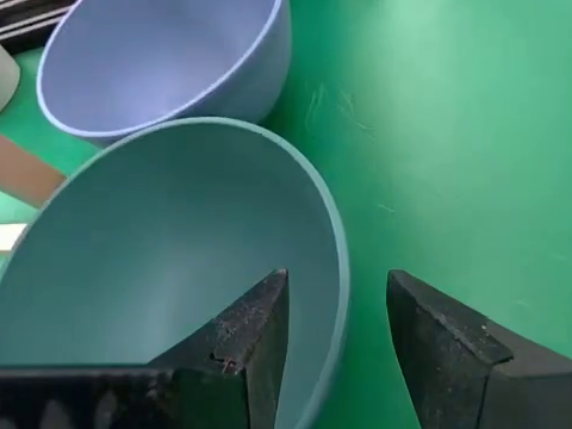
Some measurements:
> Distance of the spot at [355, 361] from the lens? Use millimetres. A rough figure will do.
~170 mm.
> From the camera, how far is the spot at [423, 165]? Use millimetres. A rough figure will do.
~198 mm.
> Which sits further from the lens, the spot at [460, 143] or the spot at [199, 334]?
The spot at [460, 143].
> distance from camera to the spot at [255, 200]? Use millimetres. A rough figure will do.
~178 mm.
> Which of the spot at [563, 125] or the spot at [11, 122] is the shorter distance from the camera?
The spot at [563, 125].
